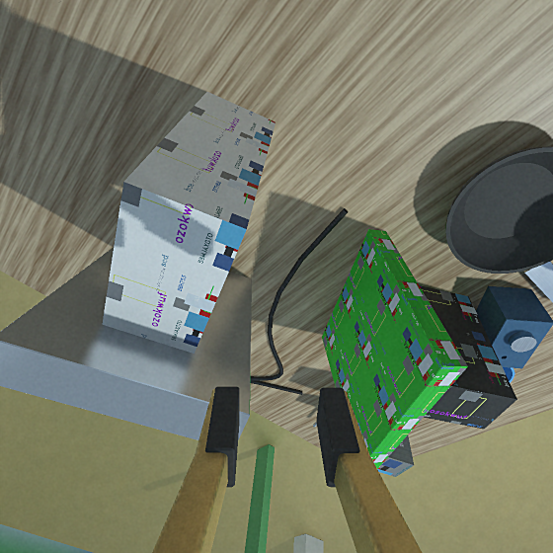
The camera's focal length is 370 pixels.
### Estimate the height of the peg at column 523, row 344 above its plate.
0.7 centimeters.

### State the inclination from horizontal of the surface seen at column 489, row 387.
90°.

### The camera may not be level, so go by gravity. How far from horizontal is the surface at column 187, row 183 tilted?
90°.

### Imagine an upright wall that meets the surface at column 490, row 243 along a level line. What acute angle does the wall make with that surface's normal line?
41°.

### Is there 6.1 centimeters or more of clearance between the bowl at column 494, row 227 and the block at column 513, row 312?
No.

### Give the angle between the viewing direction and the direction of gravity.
39°.

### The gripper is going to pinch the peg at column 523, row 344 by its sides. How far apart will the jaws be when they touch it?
2.2 centimeters.

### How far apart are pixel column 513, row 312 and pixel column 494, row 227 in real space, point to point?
8.5 centimeters.

